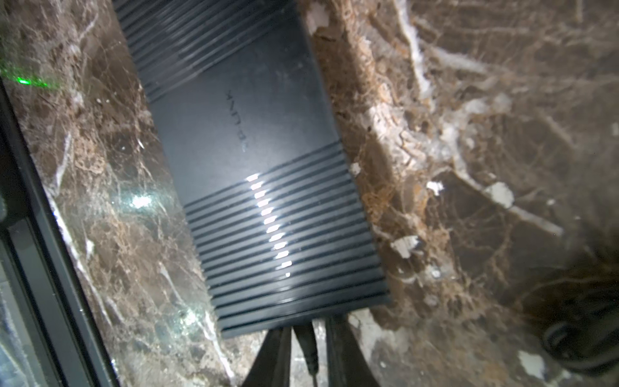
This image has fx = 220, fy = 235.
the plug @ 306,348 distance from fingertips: 12 millimeters
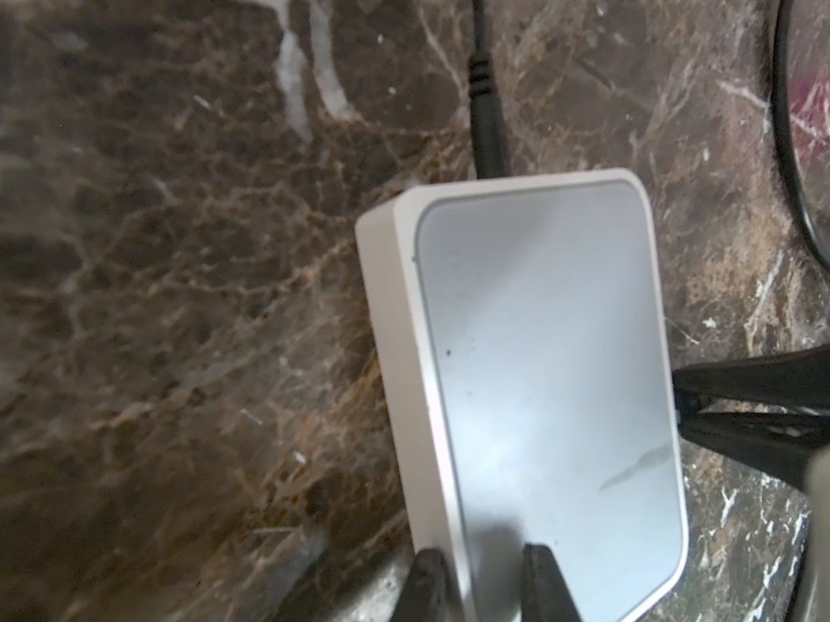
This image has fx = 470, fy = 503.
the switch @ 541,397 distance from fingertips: 36 millimeters
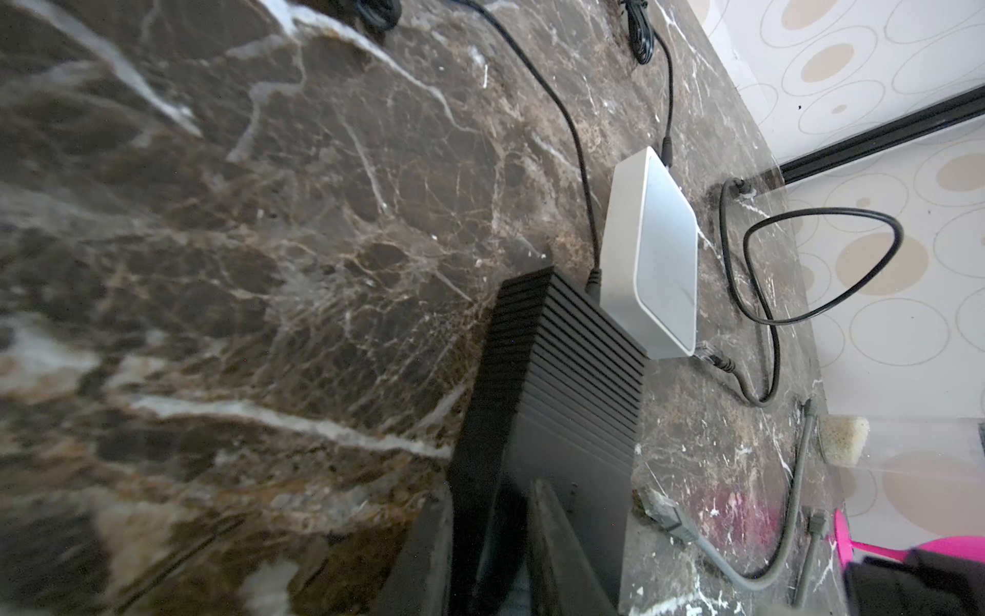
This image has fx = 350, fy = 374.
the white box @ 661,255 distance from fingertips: 157 millimeters
